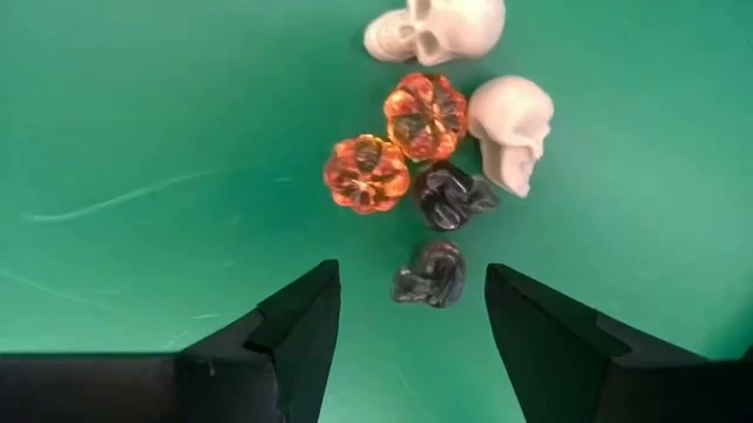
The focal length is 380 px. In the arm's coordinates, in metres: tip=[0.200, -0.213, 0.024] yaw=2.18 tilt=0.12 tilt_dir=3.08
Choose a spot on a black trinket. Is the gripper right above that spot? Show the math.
Black trinket: pixel (430, 274)
Spot straight below the gripper: (413, 269)
Offset right in the image ≈ 0.005 m
Offset up in the image ≈ -0.001 m
Image right, in the arm's axes = (cos(yaw), sin(yaw)) = (cos(2.18), sin(2.18)) = (-0.572, 0.820)
Image up, in the arm's axes = (-sin(yaw), cos(yaw)) = (-0.820, -0.572)
Move = offset right * image right + offset up * image up = 0.005 * (-0.572, 0.820) + (-0.001) * (-0.820, -0.572) = (-0.002, 0.005) m
Goal = tip + move = (0.200, -0.213) + (-0.002, 0.005) = (0.198, -0.208) m
Length of the move = sqrt((-0.002)^2 + 0.005^2) = 0.005 m
Lined up (within 0.02 m)? 0.005 < 0.02, so yes
